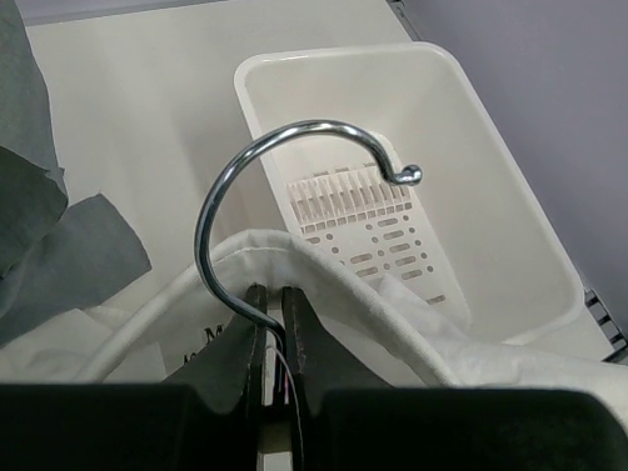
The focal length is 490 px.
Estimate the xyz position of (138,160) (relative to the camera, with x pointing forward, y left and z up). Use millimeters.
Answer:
(582, 214, 91)

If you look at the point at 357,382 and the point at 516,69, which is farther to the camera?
the point at 516,69

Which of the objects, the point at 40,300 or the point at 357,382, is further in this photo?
the point at 40,300

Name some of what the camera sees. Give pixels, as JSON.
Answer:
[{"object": "hanger", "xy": [303, 125]}]

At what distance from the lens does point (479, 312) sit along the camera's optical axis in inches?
23.64

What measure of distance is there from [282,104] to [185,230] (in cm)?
18.4

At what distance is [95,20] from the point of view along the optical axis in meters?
0.644

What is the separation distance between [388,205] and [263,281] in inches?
20.30

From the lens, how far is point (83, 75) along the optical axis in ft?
1.981

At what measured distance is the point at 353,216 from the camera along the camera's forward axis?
618 millimetres

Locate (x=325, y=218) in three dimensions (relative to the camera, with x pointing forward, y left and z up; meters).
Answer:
(0.603, -0.014, 0.021)

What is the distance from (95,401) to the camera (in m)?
0.032

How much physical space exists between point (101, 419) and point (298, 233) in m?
0.386

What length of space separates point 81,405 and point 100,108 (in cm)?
63.8

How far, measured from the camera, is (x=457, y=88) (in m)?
0.574

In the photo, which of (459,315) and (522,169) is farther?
(522,169)

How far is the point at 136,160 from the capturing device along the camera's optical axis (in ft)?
1.906

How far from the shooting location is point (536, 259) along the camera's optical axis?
1.722 ft
